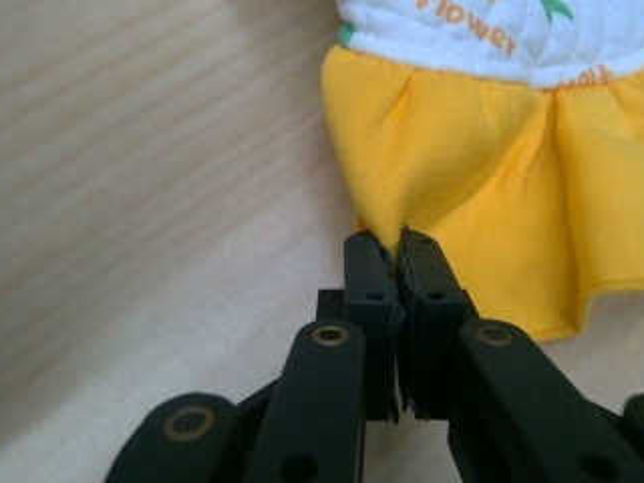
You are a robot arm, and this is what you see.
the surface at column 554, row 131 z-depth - 0.122 m.
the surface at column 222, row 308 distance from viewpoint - 0.112 m.
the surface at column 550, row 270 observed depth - 0.108 m.
